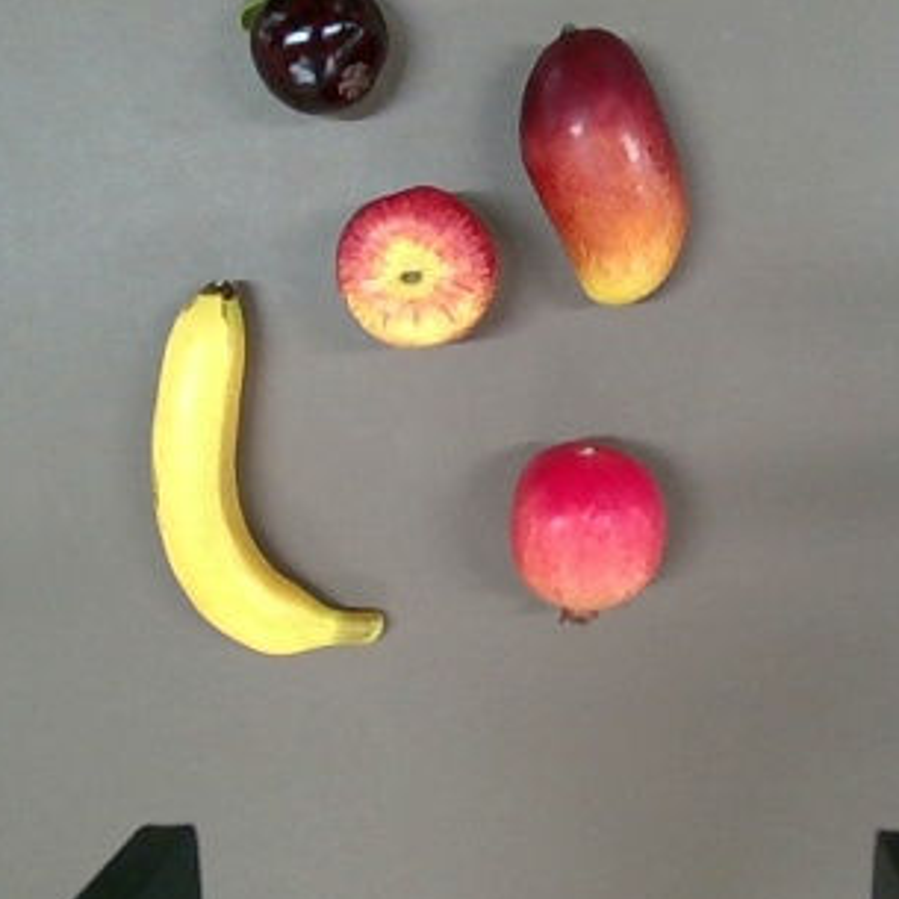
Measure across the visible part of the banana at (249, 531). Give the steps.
Real span ≈ 15.9 cm
Edges: (166, 346), (303, 649)
Span in pixels = √((303 - 166)² + (649 - 346)²) = 333 px
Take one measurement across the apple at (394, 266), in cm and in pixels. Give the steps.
Real span ≈ 7.0 cm
Edges: (337, 266), (496, 266)
Span in pixels = 496 - 337 = 159 px
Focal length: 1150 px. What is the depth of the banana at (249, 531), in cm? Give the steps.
Distance from the camera = focal length · real span / span in pixels = 1150 · 15.9 / 333 = 54.9 cm
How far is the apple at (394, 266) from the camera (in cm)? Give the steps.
Distance from the camera = focal length · real span / span in pixels = 1150 · 7.0 / 159 = 50.6 cm
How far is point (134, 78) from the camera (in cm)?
53.2
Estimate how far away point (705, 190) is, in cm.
54.4
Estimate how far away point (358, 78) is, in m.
0.500
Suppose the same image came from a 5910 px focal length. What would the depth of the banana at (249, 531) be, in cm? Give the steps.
Distance from the camera = focal length · real span / span in pixels = 5910 · 15.9 / 333 = 282.2 cm
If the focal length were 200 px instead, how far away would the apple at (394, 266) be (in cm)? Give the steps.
Distance from the camera = focal length · real span / span in pixels = 200 · 7.0 / 159 = 8.8 cm
